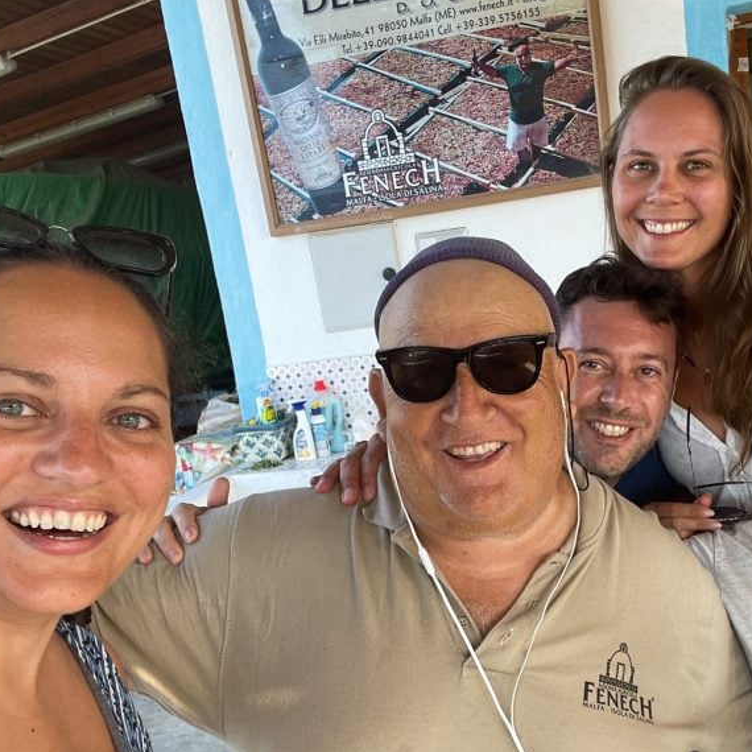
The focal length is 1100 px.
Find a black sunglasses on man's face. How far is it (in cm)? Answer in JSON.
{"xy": [479, 359], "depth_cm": 96.6}
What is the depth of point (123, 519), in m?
0.83
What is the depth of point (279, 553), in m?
0.99
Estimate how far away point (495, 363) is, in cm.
96.7
